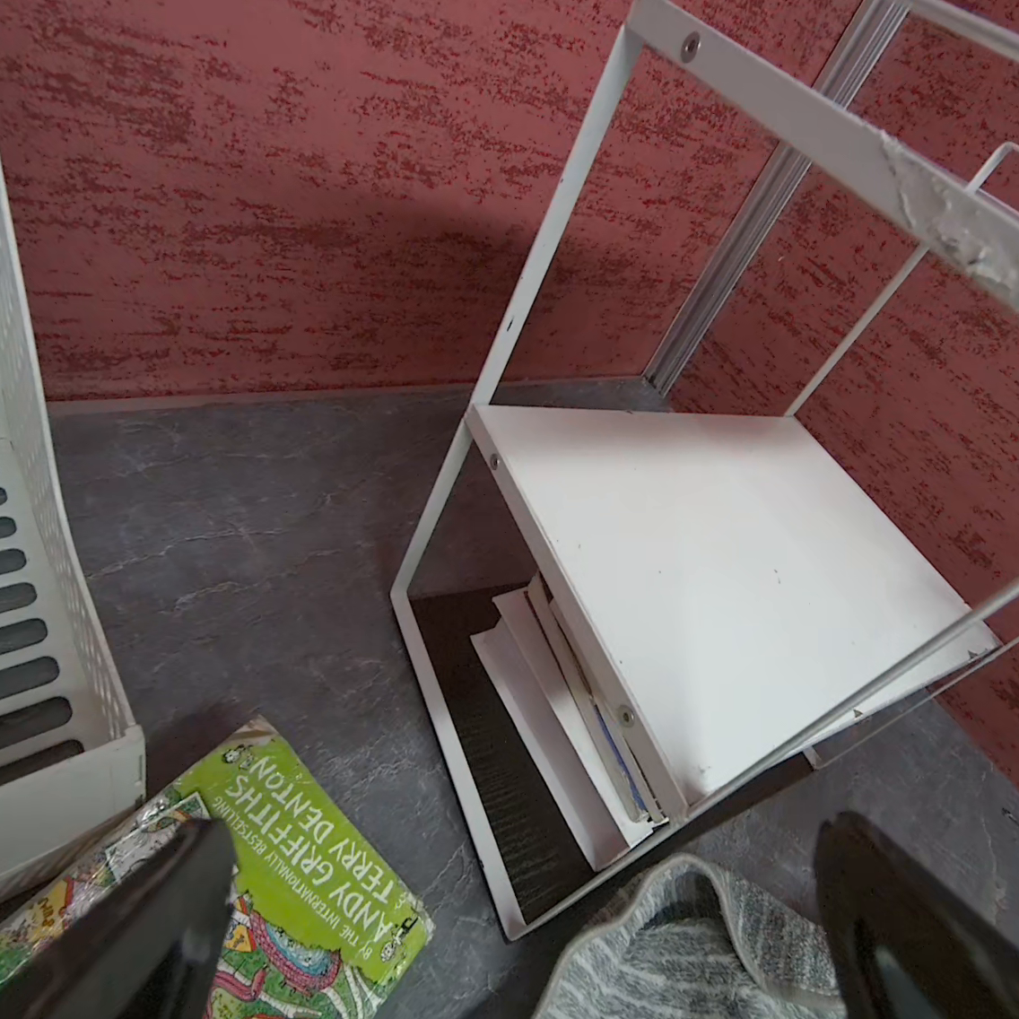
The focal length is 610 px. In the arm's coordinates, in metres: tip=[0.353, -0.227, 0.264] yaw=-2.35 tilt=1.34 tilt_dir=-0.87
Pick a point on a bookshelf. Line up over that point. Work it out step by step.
Bookshelf: at (725, 583)
Going straight down, the gripper lands: below the image
Error right in the image ~ 0.140 m
Error up in the image ~ 0.163 m
Image right, in the arm's axes = (cos(yaw), sin(yaw)) = (cos(-2.35), sin(-2.35)) = (-0.703, -0.711)
Image up, in the arm's axes = (-sin(yaw), cos(yaw)) = (0.711, -0.703)
Move = error right * image right + error up * image up = 0.140 * (-0.703, -0.711) + 0.163 * (0.711, -0.703) = (0.017, -0.214) m
Goal = tip + move = (0.353, -0.227) + (0.017, -0.214) = (0.370, -0.441) m
Length of the move = sqrt(0.017**2 + (-0.214)**2) = 0.215 m
Lined up before moving (within 0.02 m)? 0.215 >= 0.02, so no
